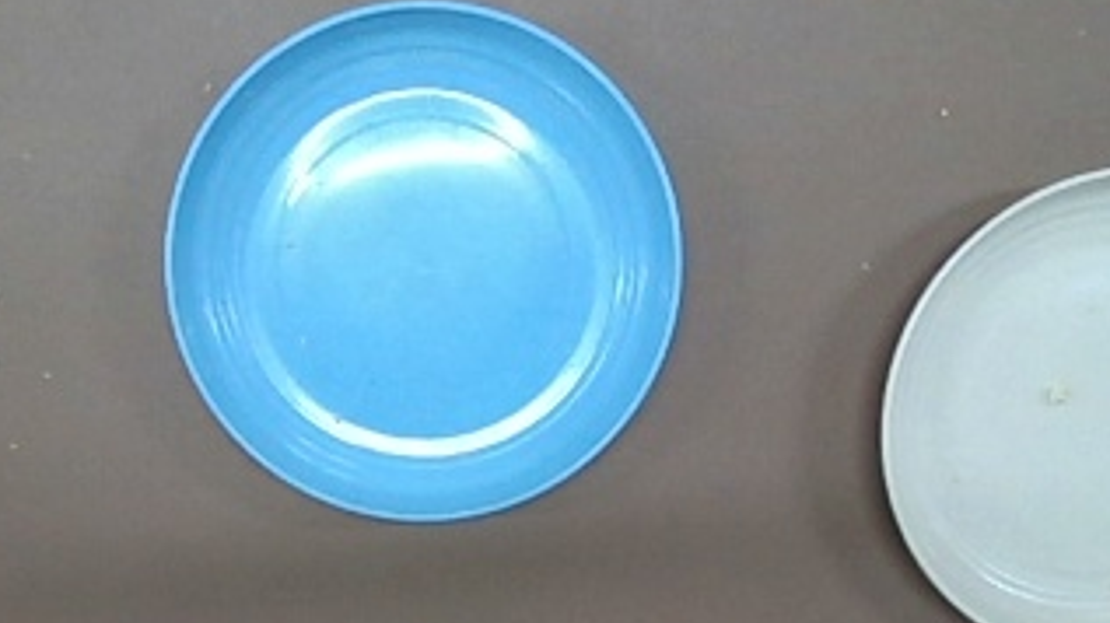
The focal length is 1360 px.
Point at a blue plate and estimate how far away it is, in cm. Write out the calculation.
Location: (425, 211)
Edge pixels: (423, 5), (423, 519)
Size in the image = 519 − 5 = 514 px
Real size ≈ 19.9 cm
Distance = focal length × real size ÷ size in the image = 1360 × 19.9 ÷ 514 = 52.7 cm
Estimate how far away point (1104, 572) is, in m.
0.559
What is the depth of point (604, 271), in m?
0.538
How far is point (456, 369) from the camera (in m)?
0.547
